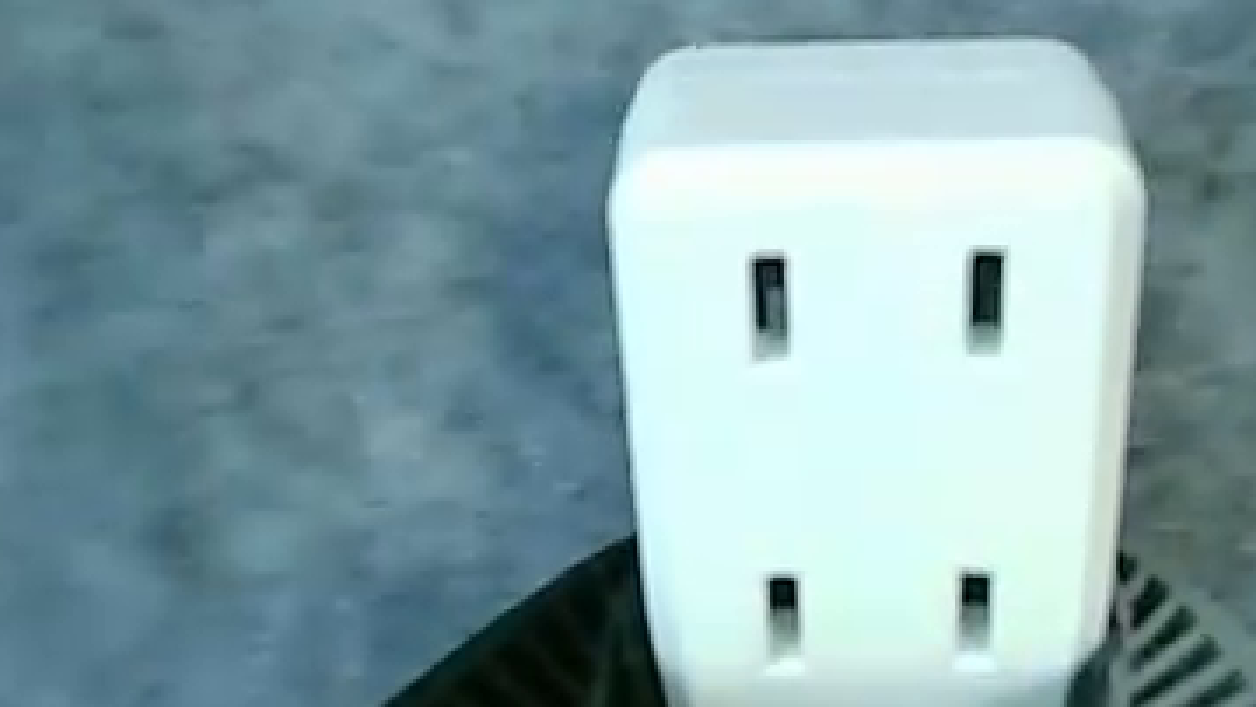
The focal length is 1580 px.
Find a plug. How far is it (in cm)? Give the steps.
Position in the image: (872, 243)
Edge pixels: (628, 435), (1125, 424)
Span in pixels = sqrt((1125 - 628)^2 + (435 - 424)^2) = 497 px
Physical span ≈ 3.4 cm
Depth = focal length * physical span / span in pixels = 1580 * 3.4 / 497 = 10.8 cm
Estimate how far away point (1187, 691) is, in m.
0.11
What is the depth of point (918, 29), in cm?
12.6
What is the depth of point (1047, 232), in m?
0.10
